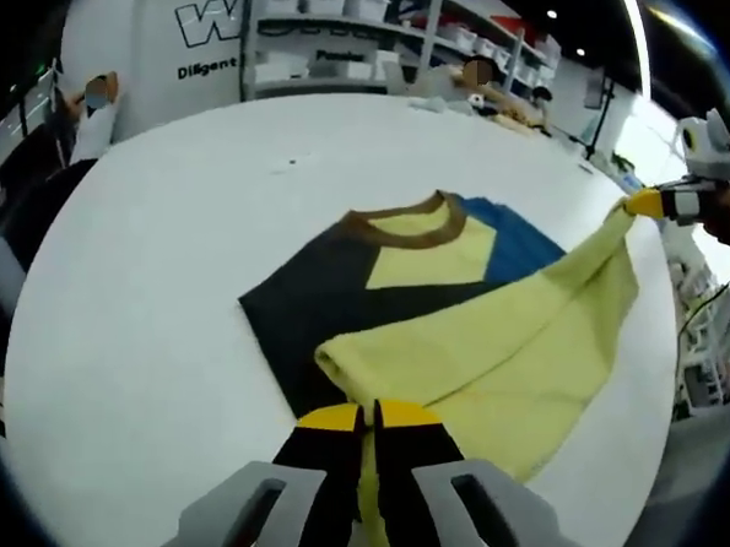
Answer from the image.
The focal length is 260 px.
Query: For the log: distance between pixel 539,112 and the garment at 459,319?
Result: I get 301.8 cm.
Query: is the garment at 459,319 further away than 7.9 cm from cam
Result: Yes
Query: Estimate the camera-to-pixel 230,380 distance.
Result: That's 13.0 cm.
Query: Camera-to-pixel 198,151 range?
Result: 34.8 cm or so.
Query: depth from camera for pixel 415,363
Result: 13.5 cm.
